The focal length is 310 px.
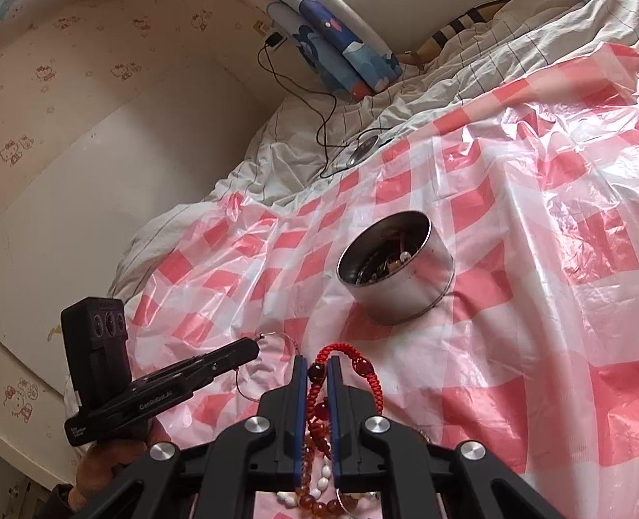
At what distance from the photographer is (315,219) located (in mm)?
571

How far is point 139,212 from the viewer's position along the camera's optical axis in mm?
819

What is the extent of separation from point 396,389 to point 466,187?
0.767ft

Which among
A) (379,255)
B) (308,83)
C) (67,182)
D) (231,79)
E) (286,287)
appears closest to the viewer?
(379,255)

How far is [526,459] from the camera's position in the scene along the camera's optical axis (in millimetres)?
100

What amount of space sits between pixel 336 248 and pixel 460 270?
0.608 ft

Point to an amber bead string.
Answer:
(319, 504)

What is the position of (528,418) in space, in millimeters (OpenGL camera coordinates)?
(110, -79, -114)

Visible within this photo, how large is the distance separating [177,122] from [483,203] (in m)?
1.08

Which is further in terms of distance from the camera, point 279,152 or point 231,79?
point 231,79

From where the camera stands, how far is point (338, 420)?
0.256 feet

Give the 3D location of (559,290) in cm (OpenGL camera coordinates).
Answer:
(13.8, -1.3, -13.5)

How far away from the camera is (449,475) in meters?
0.06

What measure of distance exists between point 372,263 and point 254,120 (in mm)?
1115

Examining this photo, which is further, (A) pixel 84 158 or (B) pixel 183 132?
(B) pixel 183 132

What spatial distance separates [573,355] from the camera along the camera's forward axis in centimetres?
10.4

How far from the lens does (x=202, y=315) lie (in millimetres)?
460

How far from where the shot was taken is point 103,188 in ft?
2.47
